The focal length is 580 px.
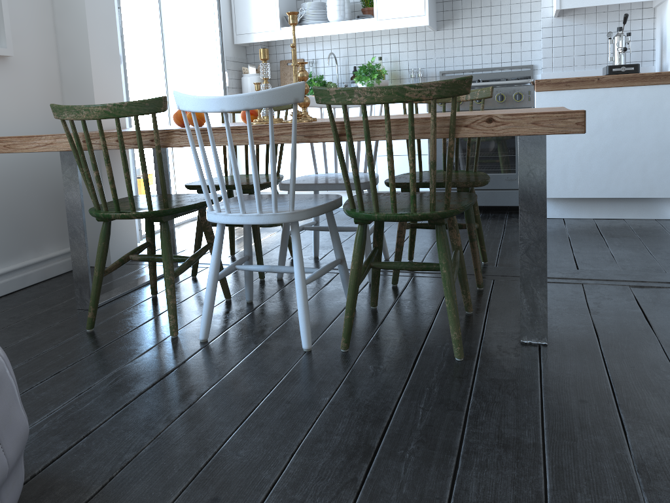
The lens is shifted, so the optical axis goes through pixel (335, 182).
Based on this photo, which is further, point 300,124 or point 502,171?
point 502,171

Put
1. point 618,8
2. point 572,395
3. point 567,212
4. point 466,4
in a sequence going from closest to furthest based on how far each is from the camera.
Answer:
1. point 572,395
2. point 567,212
3. point 618,8
4. point 466,4

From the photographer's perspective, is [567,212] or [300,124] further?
[567,212]

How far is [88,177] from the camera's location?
2016mm

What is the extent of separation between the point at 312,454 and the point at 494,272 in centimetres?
150

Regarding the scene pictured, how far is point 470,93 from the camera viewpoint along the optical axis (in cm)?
268

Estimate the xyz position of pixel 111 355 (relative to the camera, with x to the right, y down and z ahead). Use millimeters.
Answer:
(-726, 560, 1872)

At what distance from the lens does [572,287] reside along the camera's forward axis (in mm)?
2318

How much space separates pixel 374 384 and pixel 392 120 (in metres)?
0.74

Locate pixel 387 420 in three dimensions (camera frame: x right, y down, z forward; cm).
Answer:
(13, 58, 140)

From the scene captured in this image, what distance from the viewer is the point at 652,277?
2.37 metres

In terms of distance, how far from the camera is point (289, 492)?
3.77 feet

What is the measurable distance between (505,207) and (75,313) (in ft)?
9.62

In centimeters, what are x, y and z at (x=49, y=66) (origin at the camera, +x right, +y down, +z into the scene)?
(-143, -58, 289)

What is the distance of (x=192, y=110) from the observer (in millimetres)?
1779

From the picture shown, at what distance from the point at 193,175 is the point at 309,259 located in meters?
12.0

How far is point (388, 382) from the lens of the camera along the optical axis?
5.21 feet

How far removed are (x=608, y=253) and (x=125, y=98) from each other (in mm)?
2686

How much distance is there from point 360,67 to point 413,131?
2.83 m

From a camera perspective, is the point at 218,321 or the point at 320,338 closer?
the point at 320,338

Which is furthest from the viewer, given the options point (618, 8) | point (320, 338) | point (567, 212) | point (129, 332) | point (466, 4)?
point (466, 4)

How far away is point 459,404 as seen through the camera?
1456 mm

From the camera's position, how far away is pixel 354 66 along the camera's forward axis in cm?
470
